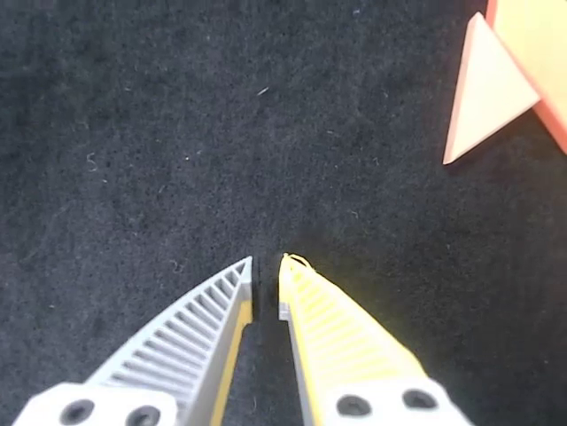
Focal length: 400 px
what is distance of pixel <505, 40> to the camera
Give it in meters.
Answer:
0.128 m
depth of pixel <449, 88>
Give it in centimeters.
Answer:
13.4 cm
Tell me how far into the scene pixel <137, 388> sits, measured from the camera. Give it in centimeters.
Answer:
8.0 cm
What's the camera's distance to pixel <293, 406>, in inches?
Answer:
5.3 in
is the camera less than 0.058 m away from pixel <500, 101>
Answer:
nope
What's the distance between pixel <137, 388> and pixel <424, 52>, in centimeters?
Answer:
12.9 cm
